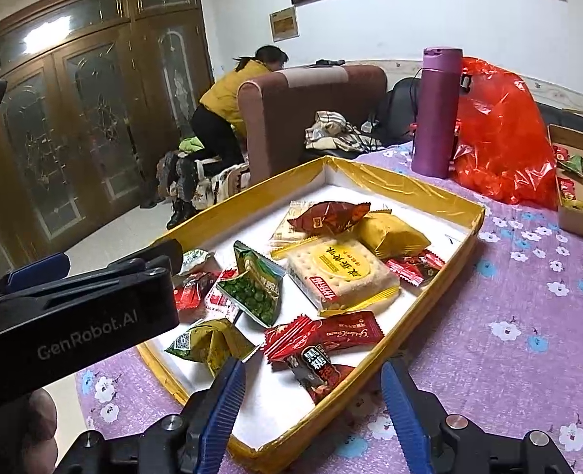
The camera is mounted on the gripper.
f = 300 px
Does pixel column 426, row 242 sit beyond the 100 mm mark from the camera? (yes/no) Yes
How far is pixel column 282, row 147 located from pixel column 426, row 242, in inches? 49.7
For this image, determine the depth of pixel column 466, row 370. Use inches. 6.6
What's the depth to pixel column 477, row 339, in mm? 187
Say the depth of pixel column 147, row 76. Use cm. 250.0
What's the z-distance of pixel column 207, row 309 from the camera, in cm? 23.9
